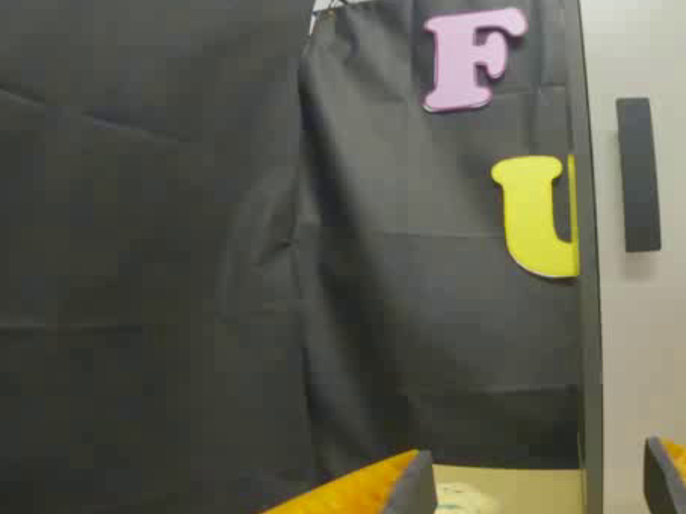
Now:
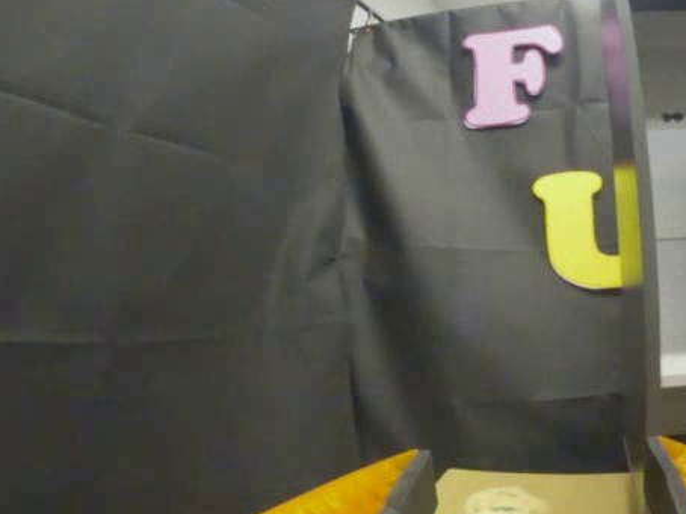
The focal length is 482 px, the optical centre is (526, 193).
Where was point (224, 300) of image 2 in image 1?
[169, 285]
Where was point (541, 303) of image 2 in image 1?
[497, 291]
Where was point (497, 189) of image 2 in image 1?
[456, 174]
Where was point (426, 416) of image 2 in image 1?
[380, 406]
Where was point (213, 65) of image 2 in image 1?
[166, 47]
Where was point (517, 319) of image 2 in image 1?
[472, 310]
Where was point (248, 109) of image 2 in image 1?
[201, 91]
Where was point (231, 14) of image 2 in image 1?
out of view
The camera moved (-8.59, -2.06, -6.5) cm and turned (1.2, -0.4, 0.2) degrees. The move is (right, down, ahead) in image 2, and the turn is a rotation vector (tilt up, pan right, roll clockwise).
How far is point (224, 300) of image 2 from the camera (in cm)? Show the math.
Match in image 1: (169, 285)
Lens distortion: too large to triangulate
Estimated depth ≈ 78.4 cm
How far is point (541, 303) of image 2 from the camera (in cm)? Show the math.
Match in image 1: (497, 291)
Lens distortion: too large to triangulate
Estimated depth ≈ 106.4 cm
